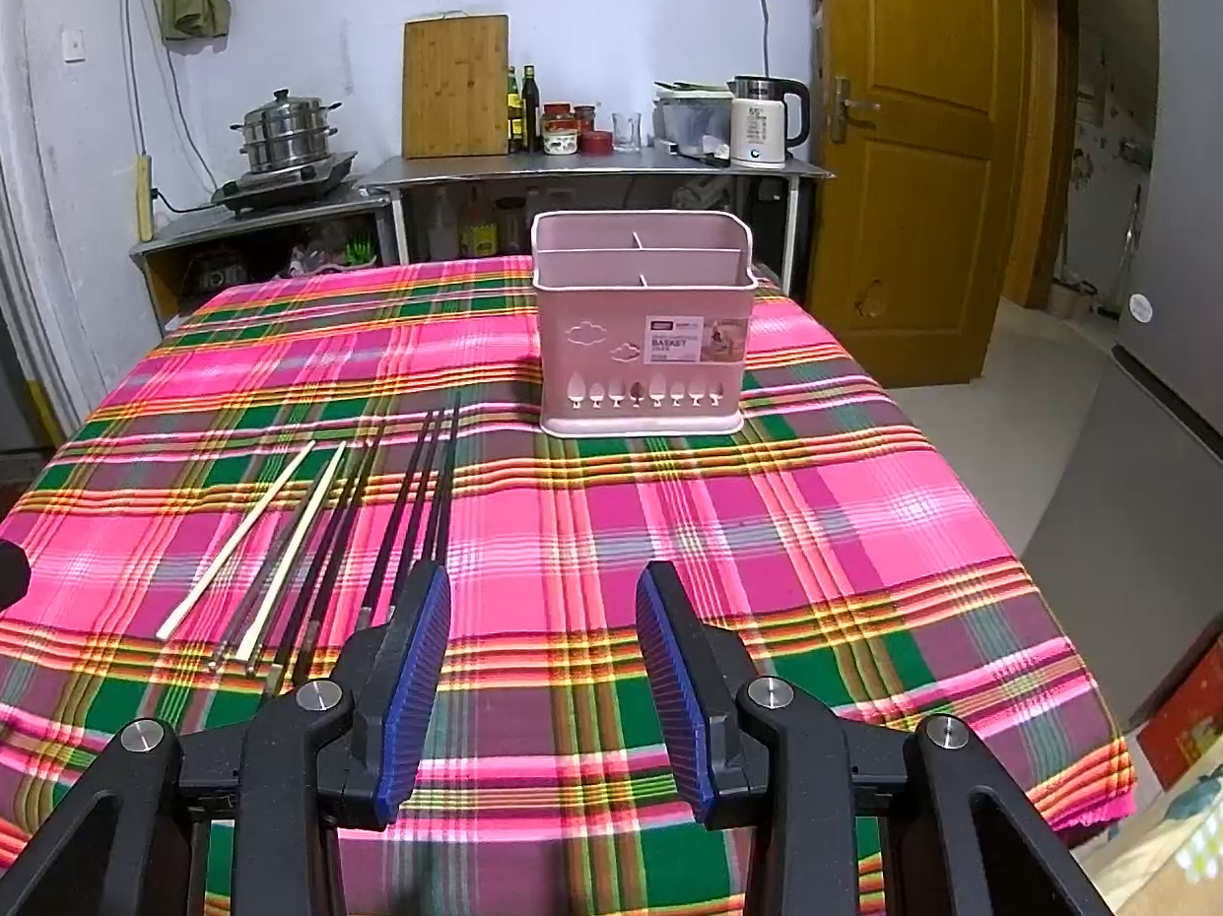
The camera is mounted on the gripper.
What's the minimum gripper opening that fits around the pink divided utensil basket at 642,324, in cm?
Maybe 14.2 centimeters.
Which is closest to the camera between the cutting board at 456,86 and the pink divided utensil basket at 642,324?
the pink divided utensil basket
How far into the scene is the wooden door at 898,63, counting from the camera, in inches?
It's roughly 49.3 inches from the lens.
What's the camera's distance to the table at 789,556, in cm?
About 32.1 centimeters.
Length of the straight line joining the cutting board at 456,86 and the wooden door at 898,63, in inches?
I'd say 51.0 inches.
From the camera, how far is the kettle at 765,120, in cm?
I'd say 128.5 centimeters.
